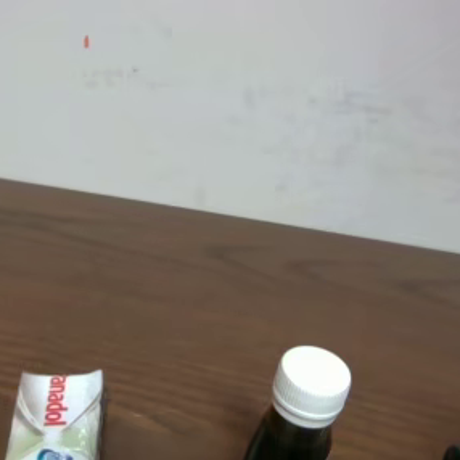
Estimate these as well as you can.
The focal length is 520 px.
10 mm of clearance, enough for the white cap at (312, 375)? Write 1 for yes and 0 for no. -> 0
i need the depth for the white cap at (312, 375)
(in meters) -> about 0.213 m
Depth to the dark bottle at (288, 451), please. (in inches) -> about 8.7 in
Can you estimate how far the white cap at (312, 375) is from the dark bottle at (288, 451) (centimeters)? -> about 3.5 cm
